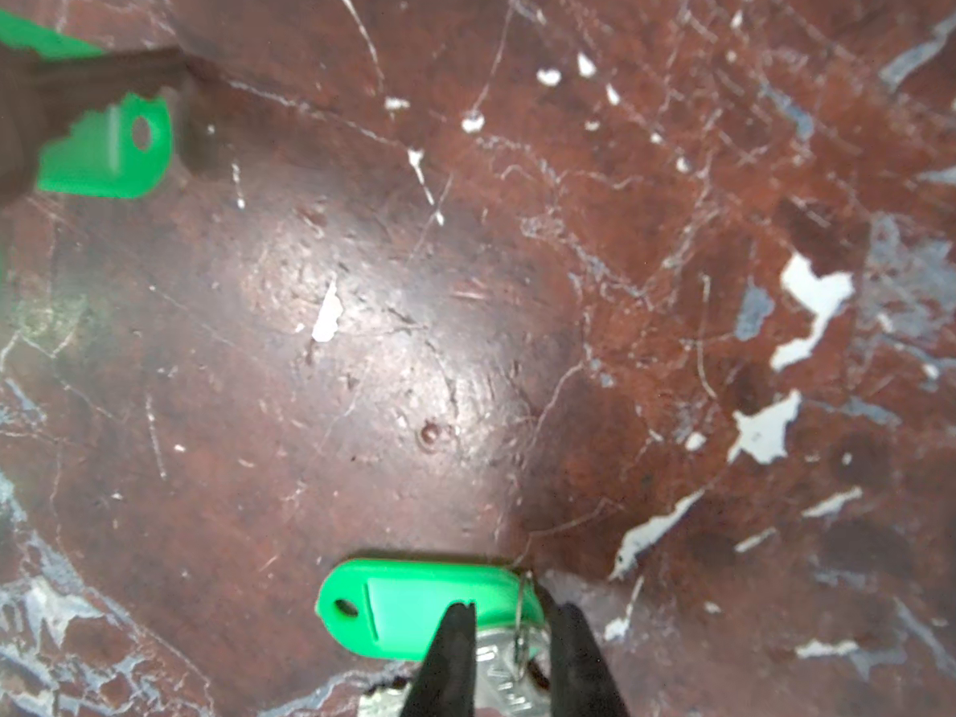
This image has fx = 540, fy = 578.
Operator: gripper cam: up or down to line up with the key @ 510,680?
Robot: Head down to aim at the key @ 510,680.
